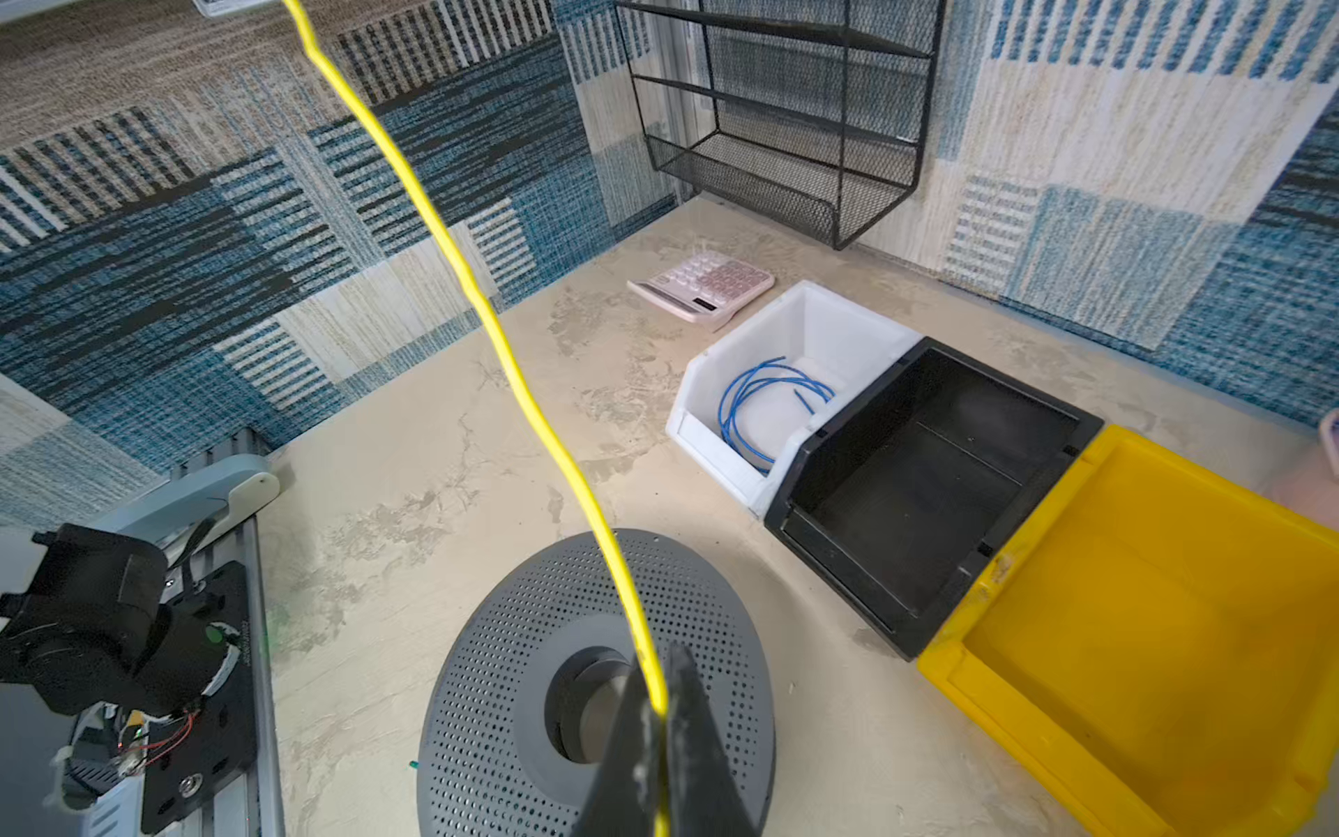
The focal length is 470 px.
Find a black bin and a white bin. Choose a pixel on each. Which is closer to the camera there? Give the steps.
Black bin: at (932, 466), depth ≈ 38.2 cm
White bin: at (811, 326), depth ≈ 45.0 cm
Compare the depths: 38.2 < 45.0
Closer: black bin
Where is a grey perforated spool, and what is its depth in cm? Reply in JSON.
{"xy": [499, 782], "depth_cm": 24.6}
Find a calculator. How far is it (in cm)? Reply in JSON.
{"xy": [704, 289], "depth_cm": 56.0}
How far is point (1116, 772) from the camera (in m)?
0.250
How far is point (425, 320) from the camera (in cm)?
67.6
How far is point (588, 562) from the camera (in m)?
0.315
